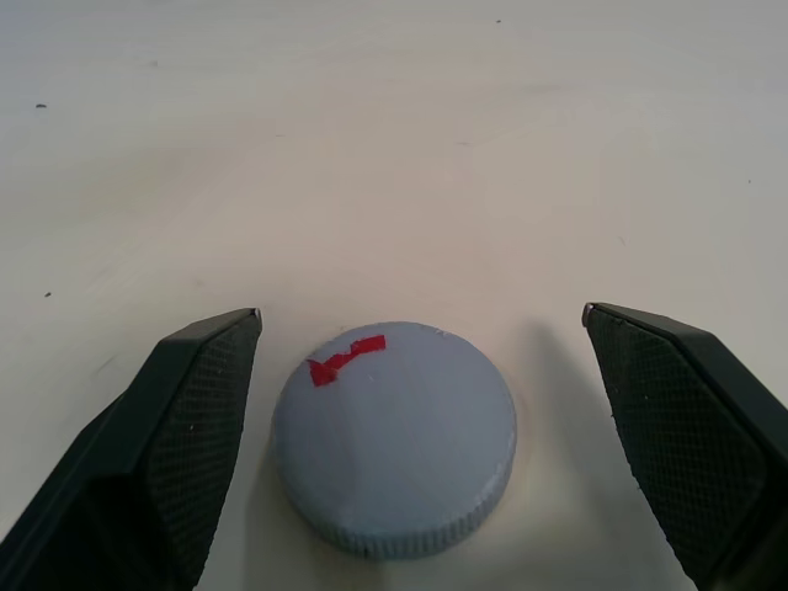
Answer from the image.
Can I get the width of the lid, in centimetres? Leave out the unit.
4.3
